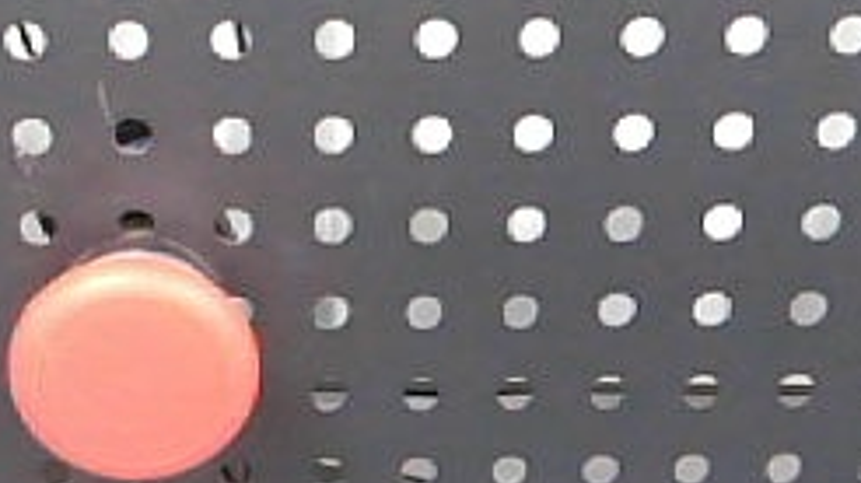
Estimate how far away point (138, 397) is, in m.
0.266
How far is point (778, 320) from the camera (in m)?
0.286
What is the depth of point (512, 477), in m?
0.300
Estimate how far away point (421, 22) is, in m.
0.262
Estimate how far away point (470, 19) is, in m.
0.262
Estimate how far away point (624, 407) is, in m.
0.294
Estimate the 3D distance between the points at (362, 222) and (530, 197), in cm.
2.7
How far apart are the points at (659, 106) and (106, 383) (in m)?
0.096
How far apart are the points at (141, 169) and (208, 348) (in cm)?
3.3
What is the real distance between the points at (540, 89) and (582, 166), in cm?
1.5
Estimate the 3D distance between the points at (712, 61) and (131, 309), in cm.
9.7
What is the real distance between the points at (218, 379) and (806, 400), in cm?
10.4
